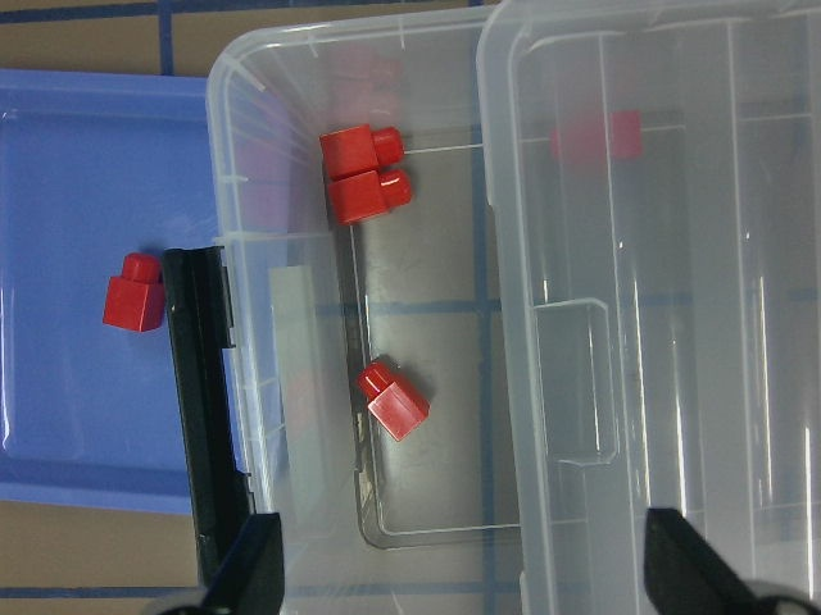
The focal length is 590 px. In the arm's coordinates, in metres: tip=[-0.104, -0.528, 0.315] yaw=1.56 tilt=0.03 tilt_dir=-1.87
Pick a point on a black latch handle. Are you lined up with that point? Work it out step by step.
Black latch handle: at (207, 385)
Going straight down, the gripper lands at: (442, 344)
Offset right in the picture ≈ -0.124 m
Offset up in the picture ≈ 0.005 m (as if seen from straight overhead; perspective puts the point's pixel below the landing spot)
Picture right, in the arm's axes = (cos(yaw), sin(yaw)) = (cos(1.56), sin(1.56)) = (0.011, 1.000)
Picture up, in the arm's axes = (-sin(yaw), cos(yaw)) = (-1.000, 0.011)
Move = offset right × picture right + offset up × picture up = -0.124 × (0.011, 1.000) + 0.005 × (-1.000, 0.011) = (-0.006, -0.124) m
Goal = tip + move = (-0.104, -0.528) + (-0.006, -0.124) = (-0.110, -0.652) m
Length of the move = √((-0.006)² + (-0.124)²) = 0.124 m
Lined up (within 0.02 m)? 0.124 ≥ 0.02, so no
